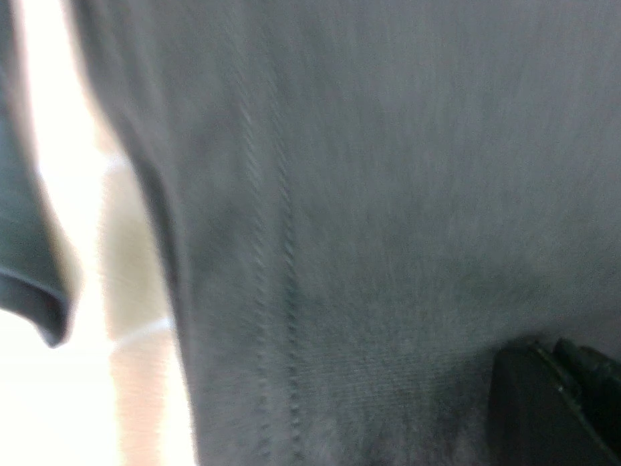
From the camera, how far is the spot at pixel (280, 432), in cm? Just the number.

14.9

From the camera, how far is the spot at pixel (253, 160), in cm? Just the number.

14.2

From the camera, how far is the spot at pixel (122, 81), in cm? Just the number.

13.3

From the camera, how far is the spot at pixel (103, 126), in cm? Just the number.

13.5

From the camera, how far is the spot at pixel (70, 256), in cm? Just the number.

14.2

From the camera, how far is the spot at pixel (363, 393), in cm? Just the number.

15.2

